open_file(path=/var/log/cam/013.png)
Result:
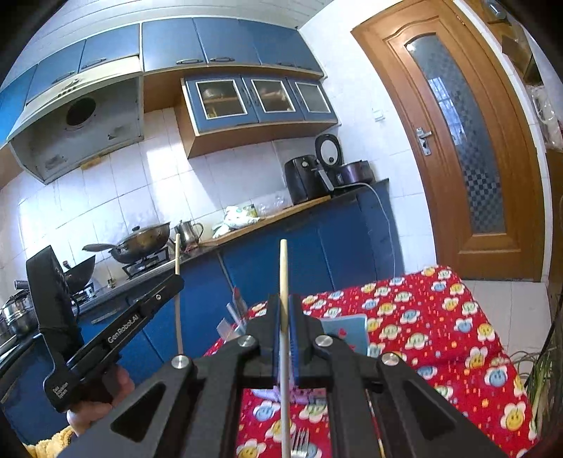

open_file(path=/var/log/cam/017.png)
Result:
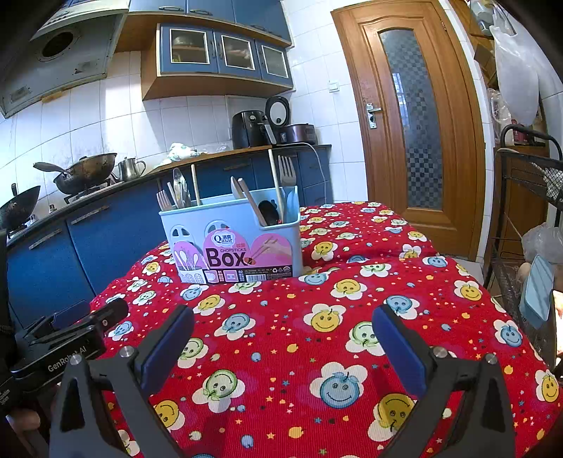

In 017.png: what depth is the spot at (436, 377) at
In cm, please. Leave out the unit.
4.8
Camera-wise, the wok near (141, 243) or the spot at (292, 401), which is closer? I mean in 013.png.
spot at (292, 401)
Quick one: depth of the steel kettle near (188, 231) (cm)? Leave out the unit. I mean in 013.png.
107.7
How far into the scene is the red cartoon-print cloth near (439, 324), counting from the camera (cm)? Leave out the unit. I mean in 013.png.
27.1
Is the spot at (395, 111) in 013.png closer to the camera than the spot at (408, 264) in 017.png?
Nope.
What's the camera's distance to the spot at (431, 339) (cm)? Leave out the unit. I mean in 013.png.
25.2
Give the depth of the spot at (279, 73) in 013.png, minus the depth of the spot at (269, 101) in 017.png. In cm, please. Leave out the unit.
-21.7
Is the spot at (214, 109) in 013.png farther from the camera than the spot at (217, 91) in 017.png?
Nope.
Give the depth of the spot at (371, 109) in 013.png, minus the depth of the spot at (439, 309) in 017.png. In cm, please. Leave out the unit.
104.5
